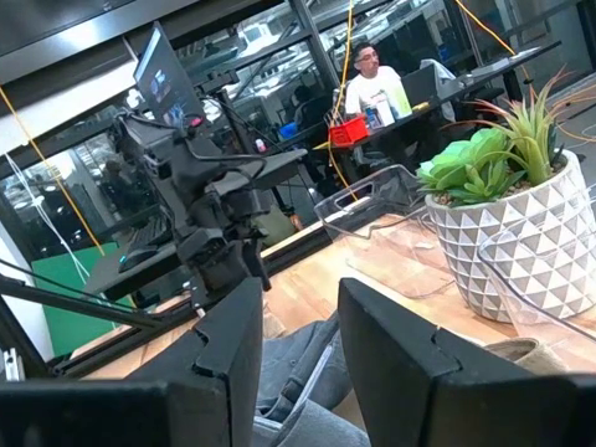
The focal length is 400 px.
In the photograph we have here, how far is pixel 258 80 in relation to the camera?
11.220 feet

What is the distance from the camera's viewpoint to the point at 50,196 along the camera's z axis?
300.4 cm

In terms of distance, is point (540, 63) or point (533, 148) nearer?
point (533, 148)

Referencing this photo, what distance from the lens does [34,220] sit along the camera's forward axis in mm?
2986

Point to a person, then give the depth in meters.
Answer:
(373,85), 2.649 meters

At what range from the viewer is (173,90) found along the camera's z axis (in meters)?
1.220

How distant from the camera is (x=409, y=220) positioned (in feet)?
2.428

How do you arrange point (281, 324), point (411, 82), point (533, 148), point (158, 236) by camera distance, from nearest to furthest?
1. point (533, 148)
2. point (281, 324)
3. point (158, 236)
4. point (411, 82)

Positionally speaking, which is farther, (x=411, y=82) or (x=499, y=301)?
(x=411, y=82)

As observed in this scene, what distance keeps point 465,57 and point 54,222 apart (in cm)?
387.5

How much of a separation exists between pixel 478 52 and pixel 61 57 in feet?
11.344

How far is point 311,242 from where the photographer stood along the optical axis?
83.9 cm

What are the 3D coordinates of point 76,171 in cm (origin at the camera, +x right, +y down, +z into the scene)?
(-175.7, -40.8, 305.0)

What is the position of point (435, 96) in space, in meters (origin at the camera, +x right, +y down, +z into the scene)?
(0.940, -0.879, 2.857)

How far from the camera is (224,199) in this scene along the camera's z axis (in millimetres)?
557

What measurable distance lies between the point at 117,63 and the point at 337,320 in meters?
3.183

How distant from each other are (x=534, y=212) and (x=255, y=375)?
32.4 centimetres

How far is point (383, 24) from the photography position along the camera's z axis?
11.877 feet
